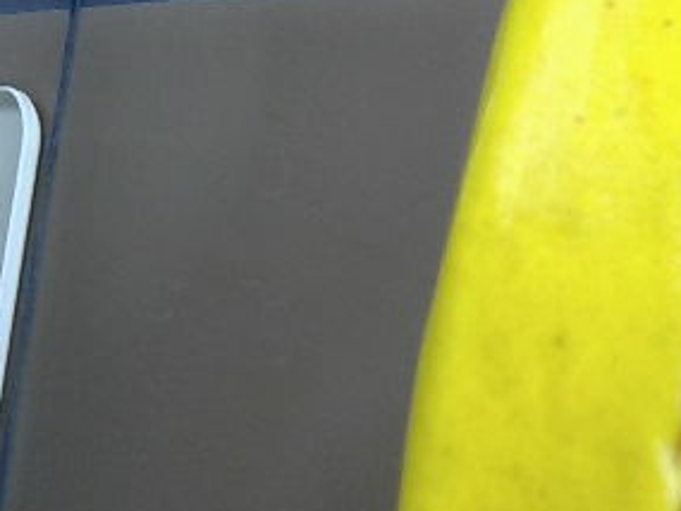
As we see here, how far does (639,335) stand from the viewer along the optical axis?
11.8 cm

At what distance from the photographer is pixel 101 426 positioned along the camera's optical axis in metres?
0.58

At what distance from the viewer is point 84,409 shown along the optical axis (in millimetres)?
589

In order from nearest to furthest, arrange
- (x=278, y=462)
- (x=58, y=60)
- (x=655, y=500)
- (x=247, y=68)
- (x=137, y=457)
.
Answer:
1. (x=655, y=500)
2. (x=278, y=462)
3. (x=247, y=68)
4. (x=137, y=457)
5. (x=58, y=60)

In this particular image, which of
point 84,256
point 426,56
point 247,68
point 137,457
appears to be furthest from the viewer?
point 84,256

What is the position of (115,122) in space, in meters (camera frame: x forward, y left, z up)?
(0.595, 0.120, 0.071)

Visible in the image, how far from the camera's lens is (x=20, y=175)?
2.104 feet

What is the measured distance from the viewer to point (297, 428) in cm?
47.4

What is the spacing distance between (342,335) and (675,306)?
34.4cm

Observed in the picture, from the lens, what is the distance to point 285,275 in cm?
48.7

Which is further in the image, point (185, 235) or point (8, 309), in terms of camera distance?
point (8, 309)

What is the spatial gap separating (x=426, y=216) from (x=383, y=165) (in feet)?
0.10

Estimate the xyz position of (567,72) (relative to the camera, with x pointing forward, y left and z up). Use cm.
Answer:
(13.0, -2.7, 2.2)

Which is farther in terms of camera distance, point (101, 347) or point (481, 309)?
point (101, 347)

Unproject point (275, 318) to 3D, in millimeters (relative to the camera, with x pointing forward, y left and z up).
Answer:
(488, 28, -27)

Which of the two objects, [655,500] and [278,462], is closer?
[655,500]

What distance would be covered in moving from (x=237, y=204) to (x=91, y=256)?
0.12 metres

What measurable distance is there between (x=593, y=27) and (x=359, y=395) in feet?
1.08

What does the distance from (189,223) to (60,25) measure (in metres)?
0.18

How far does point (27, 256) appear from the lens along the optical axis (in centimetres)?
64.6

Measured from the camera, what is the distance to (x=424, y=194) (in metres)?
0.43

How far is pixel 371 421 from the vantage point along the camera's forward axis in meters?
0.44
